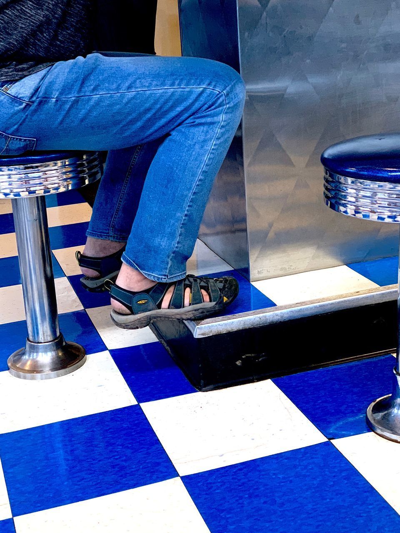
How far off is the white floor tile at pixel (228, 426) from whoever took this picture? About 2.02 m.
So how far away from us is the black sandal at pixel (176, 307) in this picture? About 2.17 m.
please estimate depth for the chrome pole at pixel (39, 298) About 2.21 m.
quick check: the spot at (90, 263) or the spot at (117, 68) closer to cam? The spot at (117, 68).
